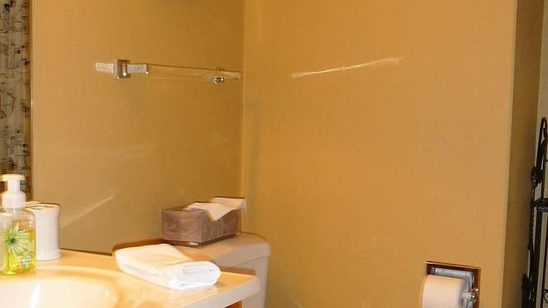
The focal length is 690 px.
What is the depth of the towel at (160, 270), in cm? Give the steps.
Opposite edges: (118, 249), (214, 285)
Actual size ≈ 19.7 cm
Size in pixels = sqrt((214 - 118)^2 + (285 - 249)^2) = 103 px
Distance = focal length * actual size / size in pixels = 690 * 19.7 / 103 = 132.0 cm
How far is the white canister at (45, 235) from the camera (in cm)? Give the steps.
Opposite edges: (42, 202), (52, 260)
Actual size ≈ 12.4 cm
Size in pixels = sqrt((52 - 42)^2 + (260 - 202)^2) = 59 px
Distance = focal length * actual size / size in pixels = 690 * 12.4 / 59 = 145.0 cm
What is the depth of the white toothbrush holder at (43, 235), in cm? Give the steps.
Opposite edges: (41, 202), (52, 260)
Actual size ≈ 12.4 cm
Size in pixels = sqrt((52 - 41)^2 + (260 - 202)^2) = 59 px
Distance = focal length * actual size / size in pixels = 690 * 12.4 / 59 = 145.0 cm
